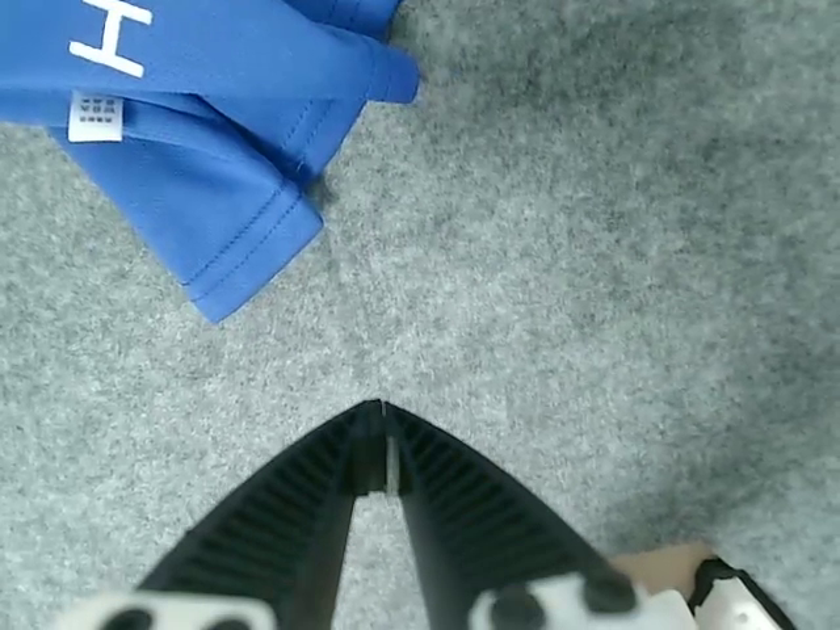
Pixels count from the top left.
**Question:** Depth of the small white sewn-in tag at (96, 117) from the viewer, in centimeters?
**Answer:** 16.4 cm.

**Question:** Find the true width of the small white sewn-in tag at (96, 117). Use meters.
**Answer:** 0.014 m.

